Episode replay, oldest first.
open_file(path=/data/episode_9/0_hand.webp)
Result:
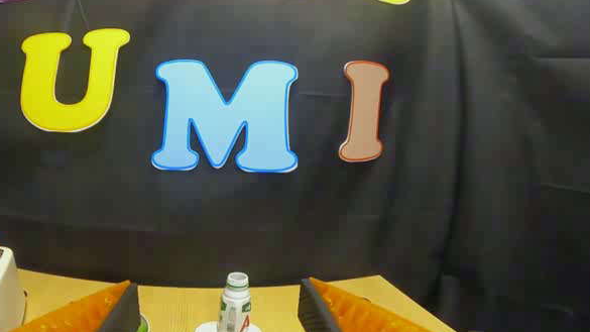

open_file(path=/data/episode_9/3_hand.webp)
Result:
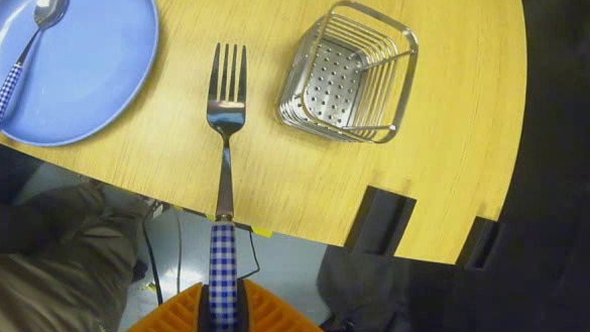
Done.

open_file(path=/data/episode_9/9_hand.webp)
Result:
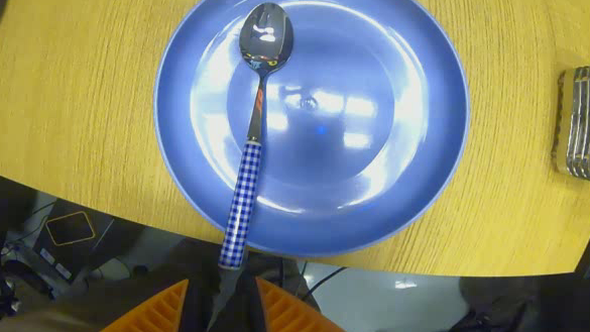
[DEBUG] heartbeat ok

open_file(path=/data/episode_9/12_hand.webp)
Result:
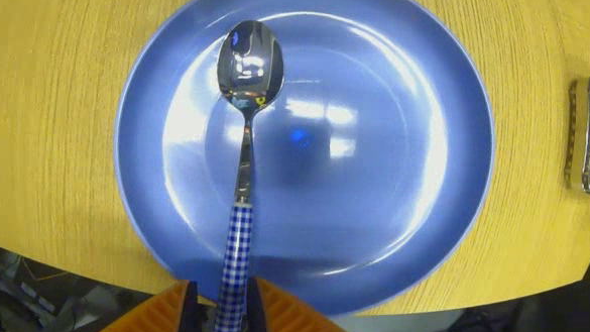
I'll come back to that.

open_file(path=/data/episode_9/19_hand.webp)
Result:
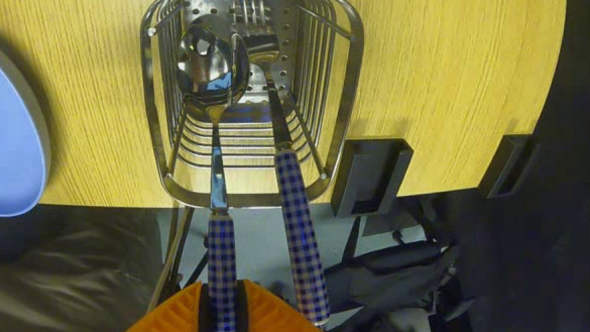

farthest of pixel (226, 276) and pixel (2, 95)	pixel (2, 95)
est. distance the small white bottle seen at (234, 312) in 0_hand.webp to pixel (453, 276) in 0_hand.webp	77 cm
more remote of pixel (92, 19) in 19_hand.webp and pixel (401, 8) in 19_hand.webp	pixel (401, 8) in 19_hand.webp
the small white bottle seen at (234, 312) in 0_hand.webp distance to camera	52 cm
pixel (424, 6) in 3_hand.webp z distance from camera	34 cm
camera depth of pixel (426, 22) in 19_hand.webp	20 cm
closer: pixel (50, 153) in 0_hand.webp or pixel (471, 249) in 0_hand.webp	pixel (50, 153) in 0_hand.webp
